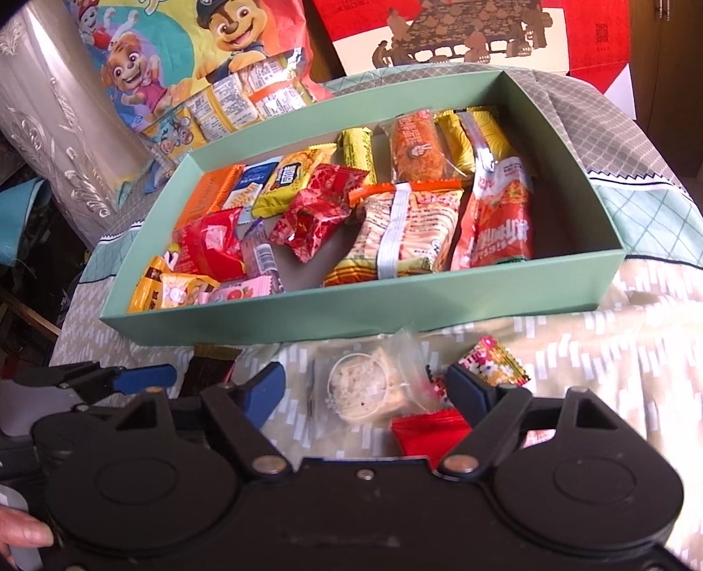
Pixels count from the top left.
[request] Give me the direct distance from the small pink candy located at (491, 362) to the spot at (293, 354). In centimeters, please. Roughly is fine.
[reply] 12 cm
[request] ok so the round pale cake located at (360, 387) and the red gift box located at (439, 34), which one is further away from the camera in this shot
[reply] The red gift box
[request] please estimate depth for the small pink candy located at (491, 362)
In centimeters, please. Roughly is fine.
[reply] 16 cm
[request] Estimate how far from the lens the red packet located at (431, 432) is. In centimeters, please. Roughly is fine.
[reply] 15 cm
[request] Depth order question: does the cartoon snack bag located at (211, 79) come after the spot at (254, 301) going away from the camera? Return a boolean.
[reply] True
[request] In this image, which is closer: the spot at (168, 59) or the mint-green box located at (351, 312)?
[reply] The mint-green box located at (351, 312)
